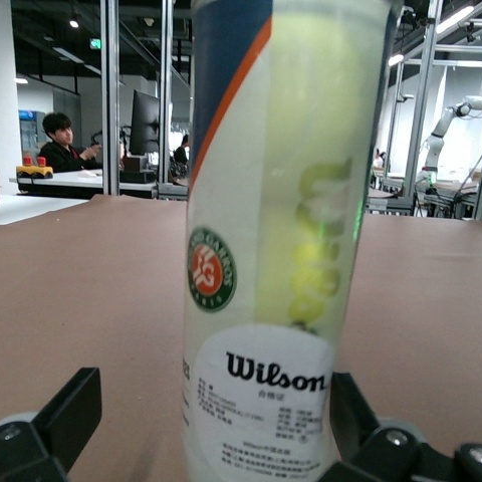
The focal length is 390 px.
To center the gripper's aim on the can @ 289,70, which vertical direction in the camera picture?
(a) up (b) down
(a)

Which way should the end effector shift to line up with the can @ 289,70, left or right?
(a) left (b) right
(b)

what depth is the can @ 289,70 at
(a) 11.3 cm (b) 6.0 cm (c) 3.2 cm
(a)

